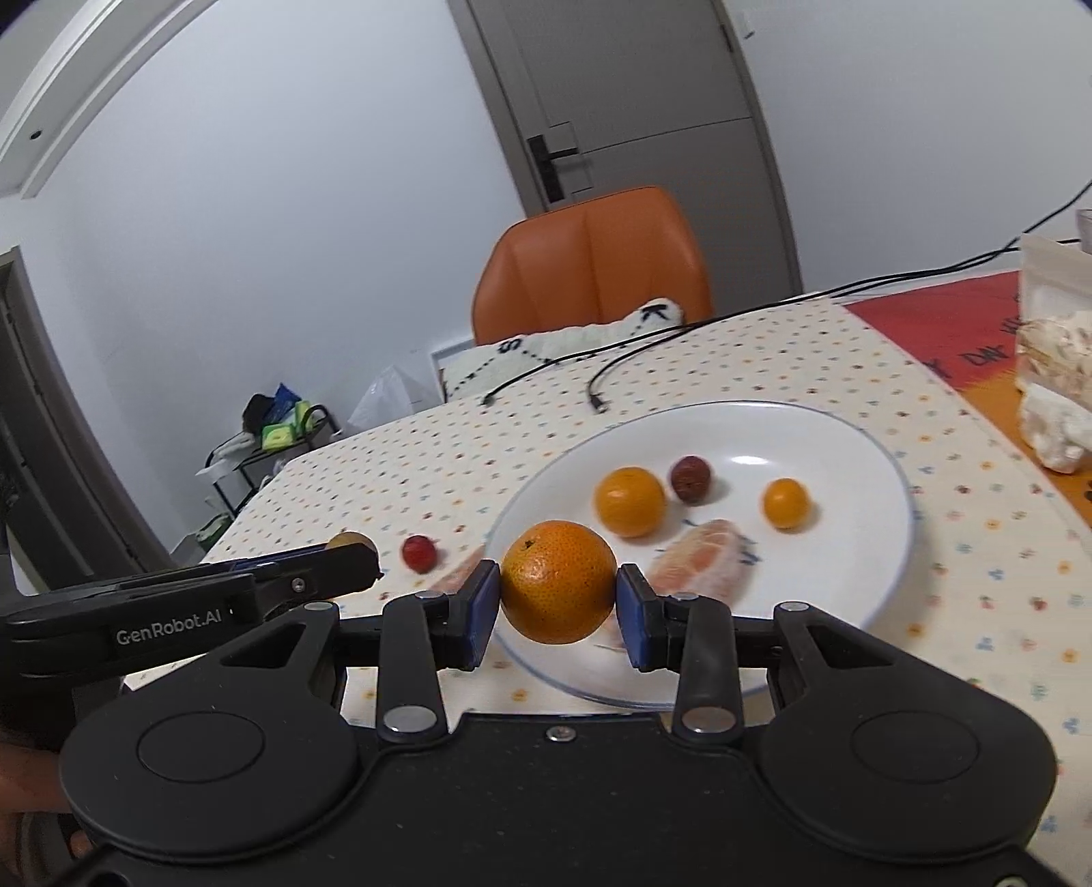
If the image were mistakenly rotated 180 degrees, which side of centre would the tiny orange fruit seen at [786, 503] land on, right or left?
Left
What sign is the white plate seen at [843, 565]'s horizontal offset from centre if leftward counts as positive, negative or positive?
Negative
